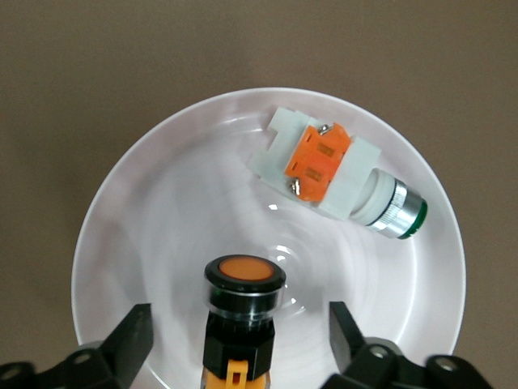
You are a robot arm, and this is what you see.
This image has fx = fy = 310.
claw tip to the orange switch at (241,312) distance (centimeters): 4.7
